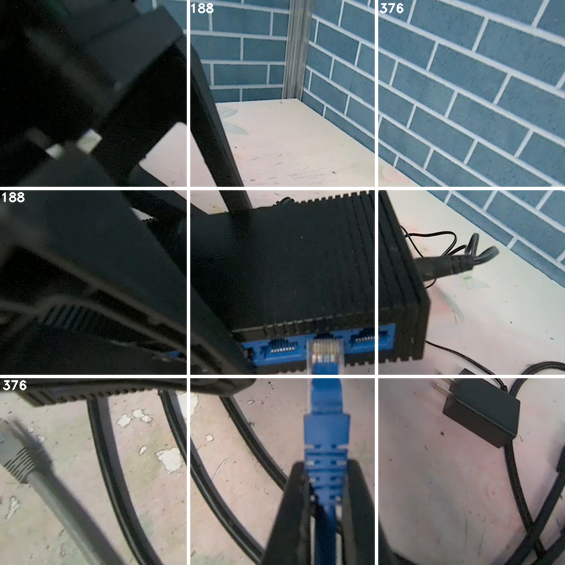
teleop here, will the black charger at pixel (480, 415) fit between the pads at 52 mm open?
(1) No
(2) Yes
(2)
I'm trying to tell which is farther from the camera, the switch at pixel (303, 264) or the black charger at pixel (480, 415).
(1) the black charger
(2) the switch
(1)
